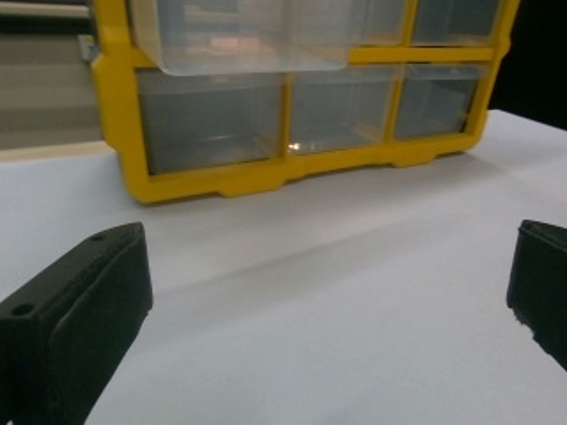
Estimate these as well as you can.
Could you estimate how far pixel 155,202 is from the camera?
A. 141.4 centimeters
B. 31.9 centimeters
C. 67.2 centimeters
B
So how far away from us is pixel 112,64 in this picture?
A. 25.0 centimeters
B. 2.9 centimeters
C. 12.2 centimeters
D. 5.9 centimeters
A
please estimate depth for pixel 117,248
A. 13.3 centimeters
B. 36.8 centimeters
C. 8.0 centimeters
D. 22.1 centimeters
C
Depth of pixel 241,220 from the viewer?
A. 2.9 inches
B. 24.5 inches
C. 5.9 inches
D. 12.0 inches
D
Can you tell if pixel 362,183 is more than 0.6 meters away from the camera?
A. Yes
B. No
B
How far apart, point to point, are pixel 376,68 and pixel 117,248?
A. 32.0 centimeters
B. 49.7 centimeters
A
